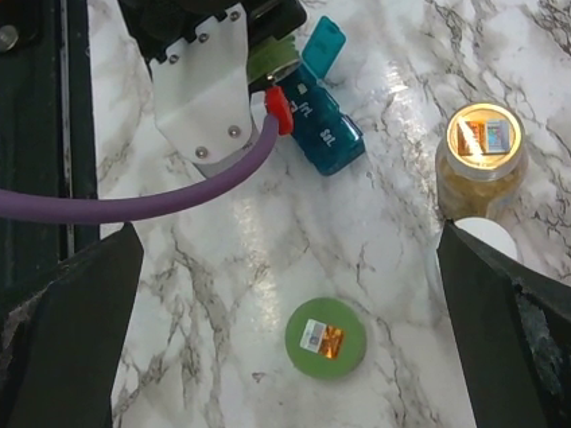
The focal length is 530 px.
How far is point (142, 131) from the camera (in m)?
0.435
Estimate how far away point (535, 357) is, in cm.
8.9
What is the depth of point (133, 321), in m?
0.380
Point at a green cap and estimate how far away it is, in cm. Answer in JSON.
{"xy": [325, 334], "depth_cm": 32.8}
